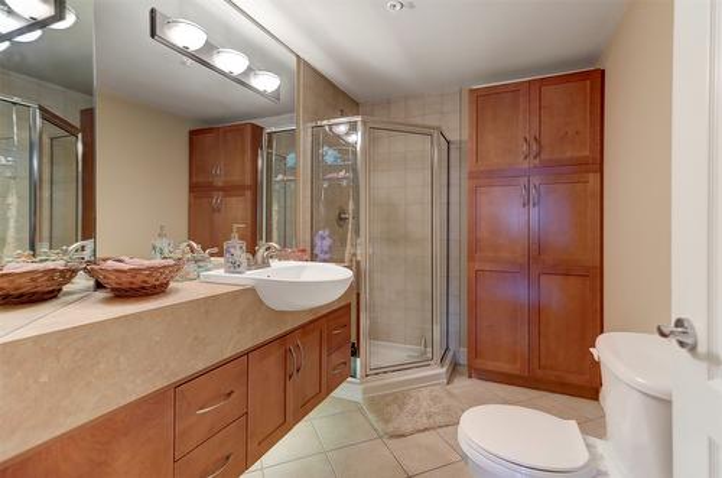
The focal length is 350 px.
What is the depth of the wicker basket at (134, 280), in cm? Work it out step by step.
Edges: (86, 268), (183, 266)
True size: about 27.6 cm
Size in pixels = sqrt((183 - 86)^2 + (268 - 266)^2) = 97 px
Depth = focal length * true size / size in pixels = 350 * 27.6 / 97 = 99.6 cm
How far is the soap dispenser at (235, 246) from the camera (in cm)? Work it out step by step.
Edges: (234, 224), (236, 273)
True size: about 20.1 cm
Size in pixels = sqrt((236 - 234)^2 + (273 - 224)^2) = 49 px
Depth = focal length * true size / size in pixels = 350 * 20.1 / 49 = 143.6 cm
